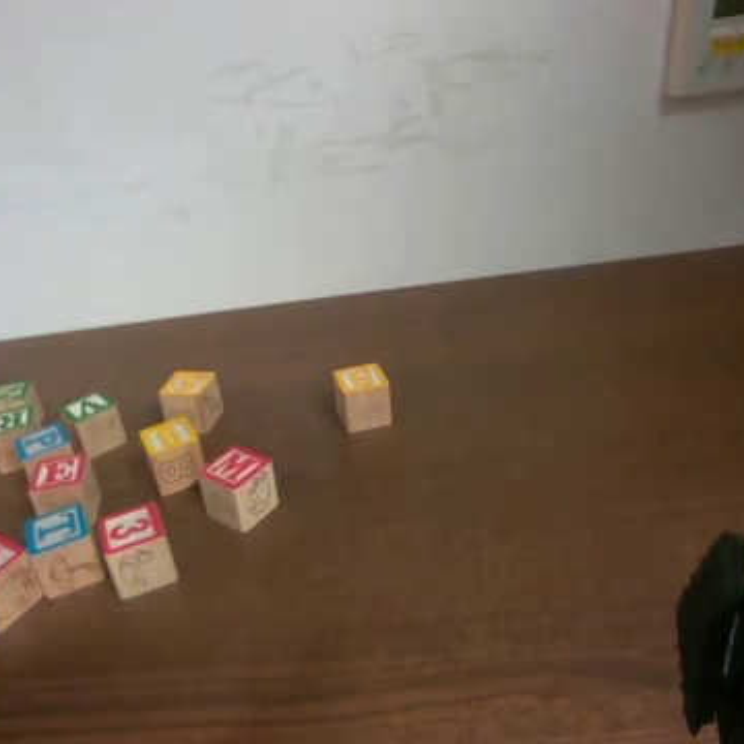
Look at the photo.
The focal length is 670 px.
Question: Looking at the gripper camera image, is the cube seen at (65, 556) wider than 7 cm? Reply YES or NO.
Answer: NO

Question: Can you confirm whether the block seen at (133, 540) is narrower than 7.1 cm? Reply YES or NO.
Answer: YES

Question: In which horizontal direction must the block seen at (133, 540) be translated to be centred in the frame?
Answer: right

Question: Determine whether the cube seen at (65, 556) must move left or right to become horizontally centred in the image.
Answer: right

